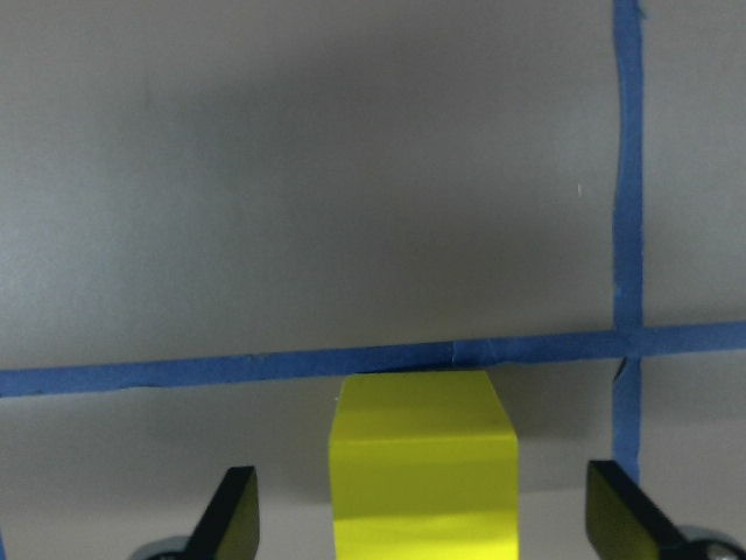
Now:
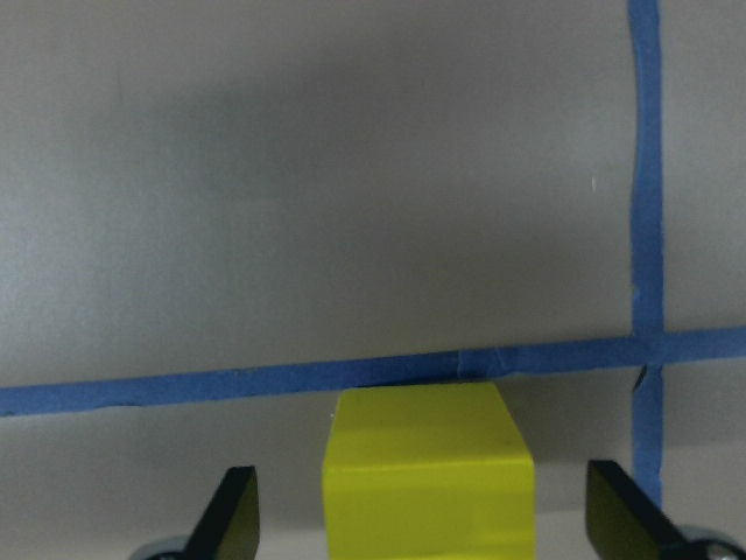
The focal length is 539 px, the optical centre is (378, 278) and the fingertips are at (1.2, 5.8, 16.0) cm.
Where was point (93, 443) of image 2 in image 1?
[116, 421]
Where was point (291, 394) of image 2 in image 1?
[300, 379]
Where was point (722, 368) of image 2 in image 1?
[695, 361]
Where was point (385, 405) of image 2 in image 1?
[385, 387]
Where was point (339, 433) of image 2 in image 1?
[343, 413]
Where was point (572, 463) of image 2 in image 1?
[556, 446]
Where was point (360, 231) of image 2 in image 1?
[365, 229]
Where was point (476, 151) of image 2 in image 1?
[473, 157]
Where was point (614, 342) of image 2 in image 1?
[597, 335]
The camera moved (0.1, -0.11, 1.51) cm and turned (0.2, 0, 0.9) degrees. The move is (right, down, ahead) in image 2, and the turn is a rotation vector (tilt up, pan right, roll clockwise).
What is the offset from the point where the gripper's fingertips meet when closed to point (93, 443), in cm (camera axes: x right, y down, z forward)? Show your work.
Same point in image 1: (116, 421)
Lens distortion: small
Without the rotation = (116, 421) rotated by (-0.2, 0, -0.9) degrees = (118, 427)
Disparity in x = 118 − 93 = 25 px
Pixels from centre = 118 − 378 = -260 px
Depth = (focal length × move right − pixels from centre × move ahead) ÷ disparity = (539 × 0.1 − (-260) × 1.51) ÷ 25 = (53.9 − (-392.6)) ÷ 25 = 446.5 ÷ 25 = 17.9 cm
Right of the camera = (x − centre x) × depth ÷ focal length = (93 − 378) × 17.9 ÷ 539 = -9.5 cm
Down from the camera = (y − centre y) × depth ÷ focal length = (443 − 278) × 17.9 ÷ 539 = 5.5 cm
Offset = (right, down, depth) − fingertips = (-9.5, 5.5, 17.9) − (1.2, 5.8, 16.0) = (-10.7, -0.3, 1.9) cm
Between the fingers? no
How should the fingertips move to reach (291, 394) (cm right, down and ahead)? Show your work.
Same point in image 1: (300, 379)
Lens distortion: small
Without the rotation = (300, 379) rotated by (-0.2, 0, -0.9) degrees = (302, 382)
Disparity in y = 382 − 394 = -12 px
Pixels from centre = 382 − 278 = 104 px
Depth = (focal length × move down − pixels from centre × move ahead) ÷ disparity = (539 × (-0.11) − 104 × 1.51) ÷ (-12) = (-59.29 − 157.04) ÷ (-12) = -216.33 ÷ (-12) = 18.0 cm
Right of the camera = (x − centre x) × depth ÷ focal length = (291 − 378) × 18.0 ÷ 539 = -2.9 cm
Down from the camera = (y − centre y) × depth ÷ focal length = (394 − 278) × 18.0 ÷ 539 = 3.9 cm
Offset = (right, down, depth) − fingertips = (-2.9, 3.9, 18.0) − (1.2, 5.8, 16.0) = (-4.1, -1.9, 2.0) cm
Between the fingers? no
